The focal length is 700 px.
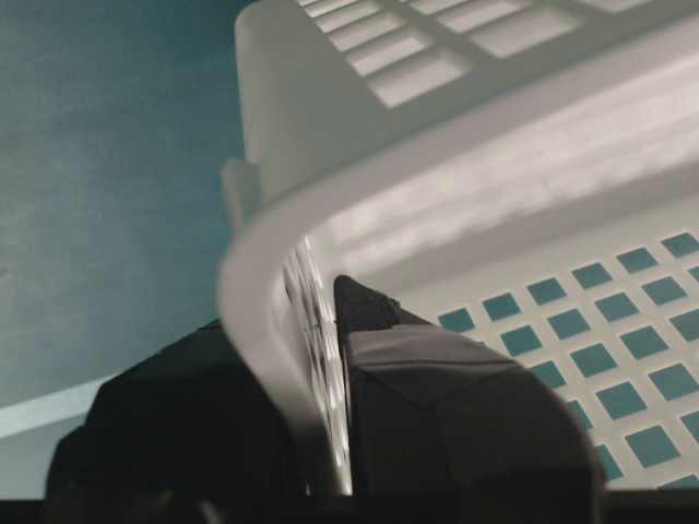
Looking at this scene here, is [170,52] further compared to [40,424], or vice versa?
[40,424]

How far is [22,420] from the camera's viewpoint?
251mm

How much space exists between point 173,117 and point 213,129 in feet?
0.042

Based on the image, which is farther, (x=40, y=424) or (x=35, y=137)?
(x=40, y=424)

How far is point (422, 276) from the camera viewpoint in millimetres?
254

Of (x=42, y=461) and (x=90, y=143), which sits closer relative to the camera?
(x=90, y=143)

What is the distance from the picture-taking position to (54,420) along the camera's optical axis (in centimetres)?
25.3

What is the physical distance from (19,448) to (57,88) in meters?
0.136

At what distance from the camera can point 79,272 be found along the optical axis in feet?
0.754

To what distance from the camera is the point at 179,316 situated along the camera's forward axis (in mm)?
242

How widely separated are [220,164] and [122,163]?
0.098 feet

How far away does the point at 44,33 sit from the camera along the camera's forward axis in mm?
197

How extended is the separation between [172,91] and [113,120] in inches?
0.79

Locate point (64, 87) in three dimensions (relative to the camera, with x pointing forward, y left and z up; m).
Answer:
(0.204, 0.080, 0.050)

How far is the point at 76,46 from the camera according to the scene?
0.200 meters

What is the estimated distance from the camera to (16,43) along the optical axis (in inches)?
7.74

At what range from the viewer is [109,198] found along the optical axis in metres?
0.221

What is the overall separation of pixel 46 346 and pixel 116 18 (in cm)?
11.4

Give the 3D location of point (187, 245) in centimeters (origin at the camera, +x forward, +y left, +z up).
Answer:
(23.2, 5.0, 0.4)

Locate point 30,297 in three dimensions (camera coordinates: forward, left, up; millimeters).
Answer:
(230, 102, -13)

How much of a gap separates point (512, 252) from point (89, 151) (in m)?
0.150
